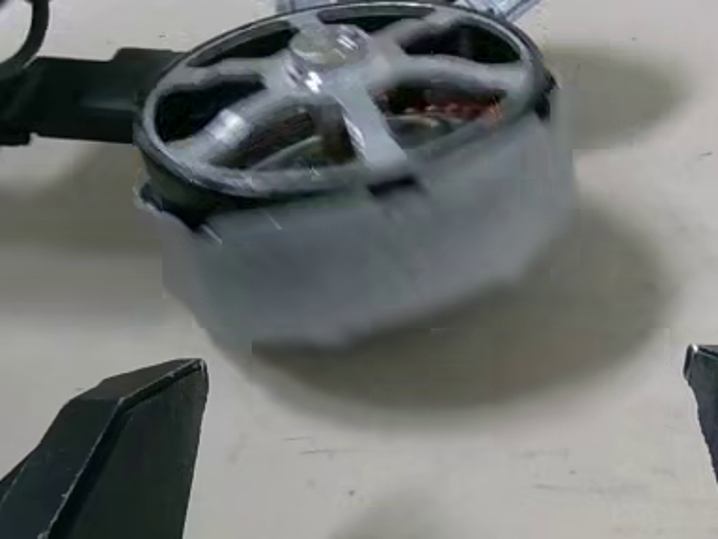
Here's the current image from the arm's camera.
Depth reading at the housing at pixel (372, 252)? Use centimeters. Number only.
12.1

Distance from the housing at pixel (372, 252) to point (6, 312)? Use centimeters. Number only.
10.5

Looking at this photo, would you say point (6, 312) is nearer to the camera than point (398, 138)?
no

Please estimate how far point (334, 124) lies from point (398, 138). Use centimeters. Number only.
1.4

